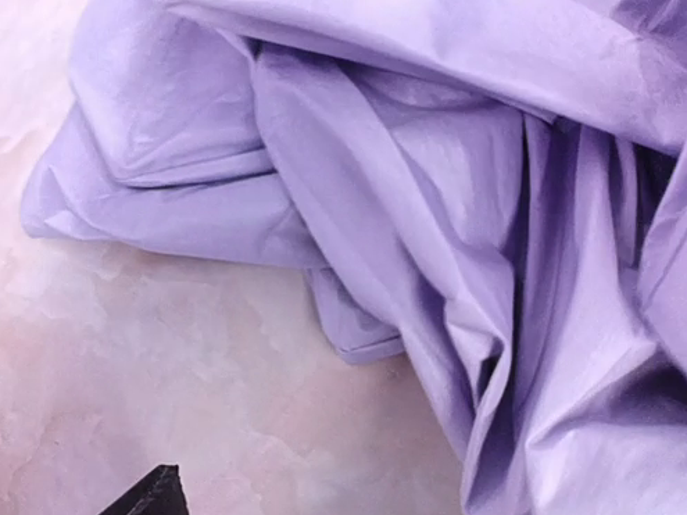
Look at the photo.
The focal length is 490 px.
For point (13, 110) versus point (250, 454), closer to the camera is point (250, 454).
Of the two, point (4, 245) and point (6, 467), the one nearest the camera is point (6, 467).
The distance from the camera to point (239, 313) comes out to 6.1 inches.
Measured point to point, point (239, 313) and point (4, 245) are 5.0 inches apart.
The distance from the camera to point (232, 274) is 6.2 inches.
Between point (15, 483) and point (13, 110), the distance is 7.2 inches.
From where the picture was taken, point (15, 483) is about 6.1 inches away.
